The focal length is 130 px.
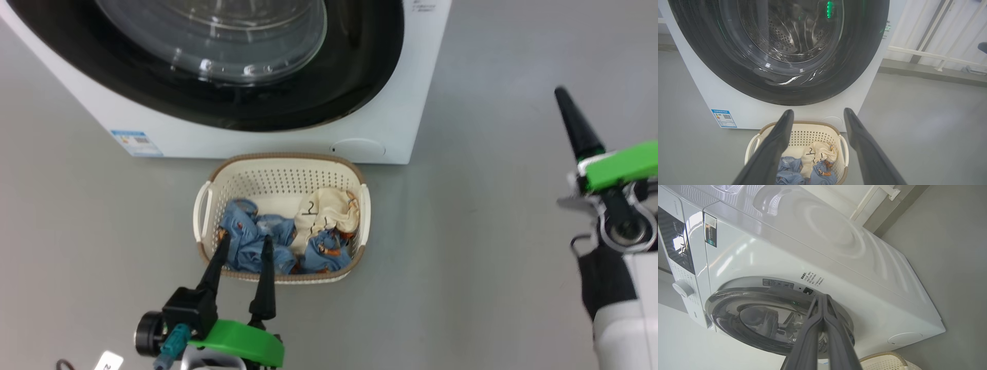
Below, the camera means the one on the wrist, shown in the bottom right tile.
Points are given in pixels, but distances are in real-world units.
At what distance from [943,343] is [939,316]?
3.29 inches

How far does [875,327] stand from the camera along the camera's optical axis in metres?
0.381

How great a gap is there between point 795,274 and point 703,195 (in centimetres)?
22.6

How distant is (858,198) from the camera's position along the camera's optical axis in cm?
86.9

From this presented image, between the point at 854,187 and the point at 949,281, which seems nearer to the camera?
the point at 949,281

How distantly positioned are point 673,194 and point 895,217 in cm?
95.0

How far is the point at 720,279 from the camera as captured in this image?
1.038 feet

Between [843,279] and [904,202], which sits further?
[904,202]

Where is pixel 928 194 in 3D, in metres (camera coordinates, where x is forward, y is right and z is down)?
(0.714, 0.575, -0.452)

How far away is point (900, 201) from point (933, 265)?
0.472m

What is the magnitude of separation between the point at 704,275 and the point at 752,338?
1.015 ft

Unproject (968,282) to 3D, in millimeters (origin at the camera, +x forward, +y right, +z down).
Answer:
(414, 456, 16)

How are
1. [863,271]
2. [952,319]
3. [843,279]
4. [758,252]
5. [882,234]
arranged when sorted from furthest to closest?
[882,234] → [952,319] → [863,271] → [843,279] → [758,252]

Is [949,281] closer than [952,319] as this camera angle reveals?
No

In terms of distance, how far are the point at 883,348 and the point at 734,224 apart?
1.814 ft

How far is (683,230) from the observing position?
0.242 m

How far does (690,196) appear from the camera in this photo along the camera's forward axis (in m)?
0.216

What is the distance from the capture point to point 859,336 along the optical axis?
0.420 metres

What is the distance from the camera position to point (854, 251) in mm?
410

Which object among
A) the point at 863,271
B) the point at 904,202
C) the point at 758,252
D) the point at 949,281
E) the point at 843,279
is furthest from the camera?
the point at 904,202

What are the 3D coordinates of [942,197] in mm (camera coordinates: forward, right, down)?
(628, 574, -381)

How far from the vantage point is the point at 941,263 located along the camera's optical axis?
515 mm

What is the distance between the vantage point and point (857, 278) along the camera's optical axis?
32.2 cm
